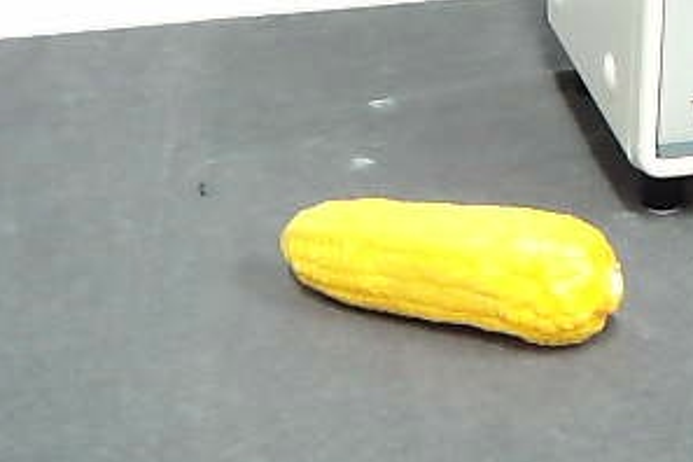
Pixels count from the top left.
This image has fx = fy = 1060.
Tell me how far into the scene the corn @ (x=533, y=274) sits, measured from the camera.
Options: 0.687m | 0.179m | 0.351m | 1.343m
0.351m
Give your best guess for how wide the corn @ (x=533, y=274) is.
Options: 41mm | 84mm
41mm
